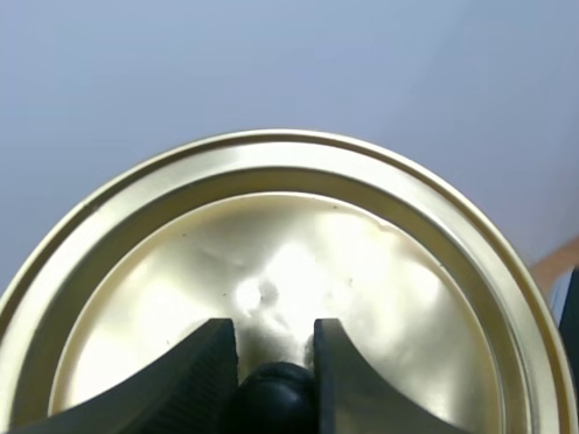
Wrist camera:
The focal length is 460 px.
The surface at (173, 130) is how far from the camera (centimeters)? Just the number.
Answer: 34.3
Is the surface at (364, 33) less than 64 centimetres from the camera?
Answer: Yes
Tell me the distance from the viewpoint to the surface at (467, 110). (in centimeters) Just the number.
Answer: 45.6
Depth-wise, which is further back, the surface at (411, 61) or the surface at (524, 89)?
Answer: surface at (524, 89)
farther from camera: the surface at (88, 160) or the surface at (515, 232)?
Answer: surface at (515, 232)
